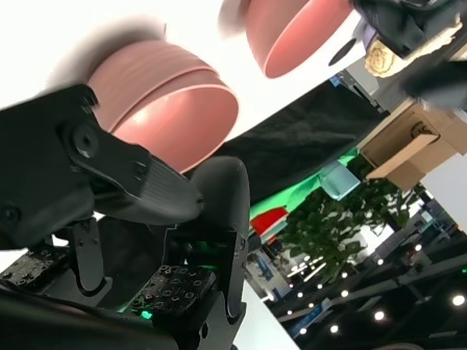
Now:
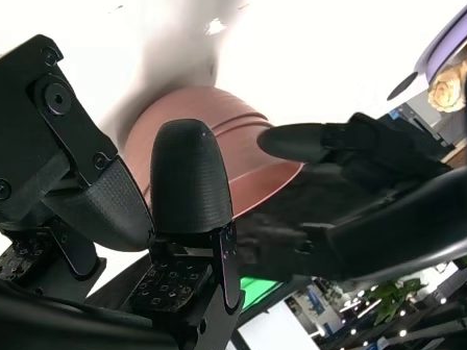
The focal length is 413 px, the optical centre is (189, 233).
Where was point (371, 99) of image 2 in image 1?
[314, 64]
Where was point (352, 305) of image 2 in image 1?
[299, 270]
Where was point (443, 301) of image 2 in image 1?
[380, 262]
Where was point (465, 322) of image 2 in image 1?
[399, 280]
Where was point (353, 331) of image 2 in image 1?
[300, 294]
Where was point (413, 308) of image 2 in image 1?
[353, 270]
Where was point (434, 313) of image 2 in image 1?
[372, 273]
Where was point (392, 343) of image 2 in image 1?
[335, 303]
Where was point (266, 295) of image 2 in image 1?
hidden
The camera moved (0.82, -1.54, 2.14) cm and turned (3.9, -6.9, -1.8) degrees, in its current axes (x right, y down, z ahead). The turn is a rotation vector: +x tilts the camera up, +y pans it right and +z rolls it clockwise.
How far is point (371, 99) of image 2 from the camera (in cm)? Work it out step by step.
Match in image 1: (314, 64)
Lens distortion: small
Corrected for the turn = (314, 64) rotated by (-3.9, 6.9, 1.8) degrees = (372, 94)
Parallax in y = 94 − 99 = -5 px, too small to triangulate
Estimated depth ≈ 63.6 cm
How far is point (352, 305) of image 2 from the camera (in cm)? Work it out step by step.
Match in image 1: (299, 270)
Lens distortion: small
Corrected for the turn = (299, 270) rotated by (-3.9, 6.9, 1.8) degrees = (354, 305)
Parallax in x = 354 − 352 = 2 px, too small to triangulate
Estimated depth ≈ 555.5 cm
